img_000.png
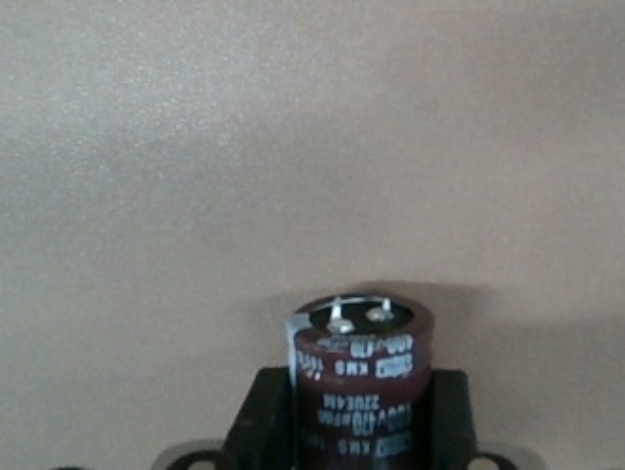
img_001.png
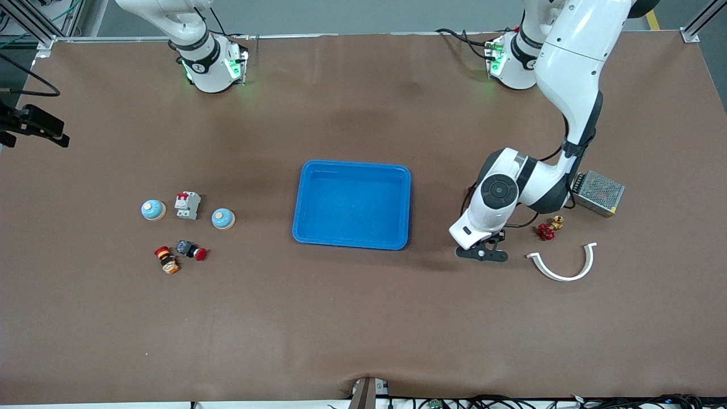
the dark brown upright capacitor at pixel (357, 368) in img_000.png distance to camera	140 millimeters
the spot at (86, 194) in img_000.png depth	190 millimeters
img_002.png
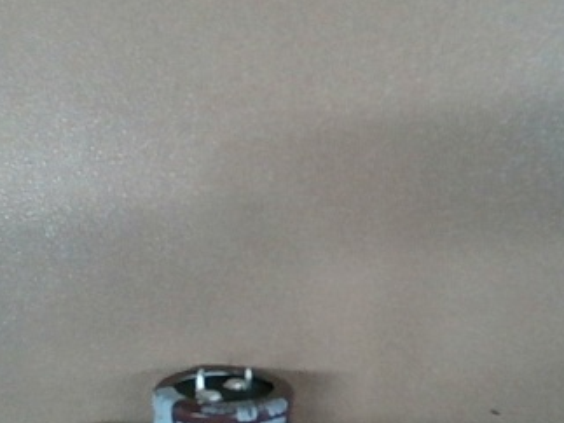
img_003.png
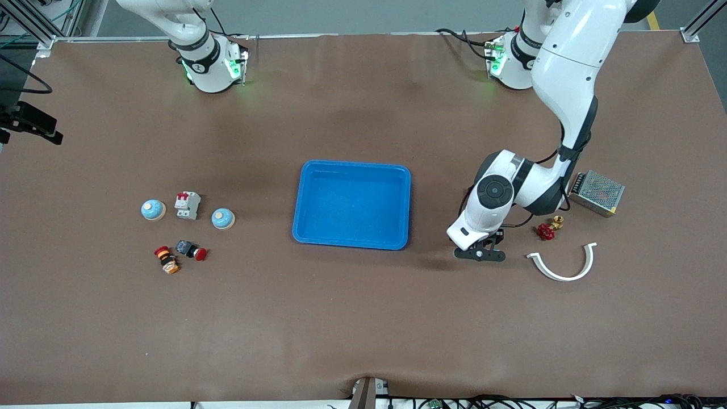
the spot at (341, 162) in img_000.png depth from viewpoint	172 millimeters
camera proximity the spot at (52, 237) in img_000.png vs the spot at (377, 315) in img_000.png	the spot at (377, 315) in img_000.png
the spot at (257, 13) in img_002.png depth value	153 millimeters
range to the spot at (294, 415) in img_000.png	155 millimeters
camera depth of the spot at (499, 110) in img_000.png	160 millimeters
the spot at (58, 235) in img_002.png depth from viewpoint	160 millimeters
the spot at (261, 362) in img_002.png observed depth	158 millimeters
